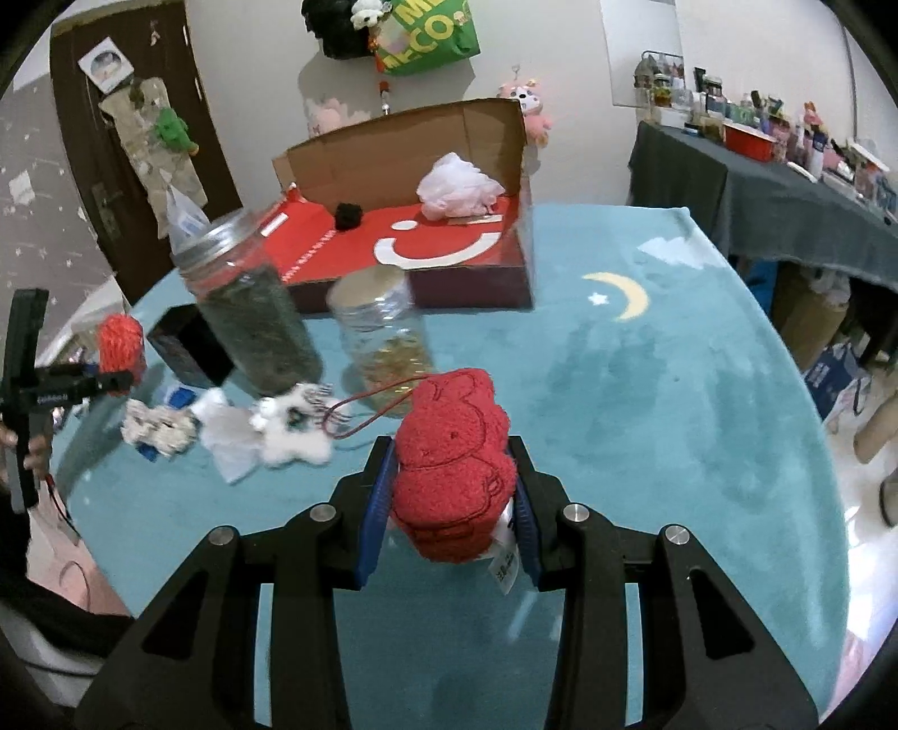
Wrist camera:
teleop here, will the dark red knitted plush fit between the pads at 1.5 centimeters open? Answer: Nope.
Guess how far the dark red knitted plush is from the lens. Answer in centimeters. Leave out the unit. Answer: 9.1
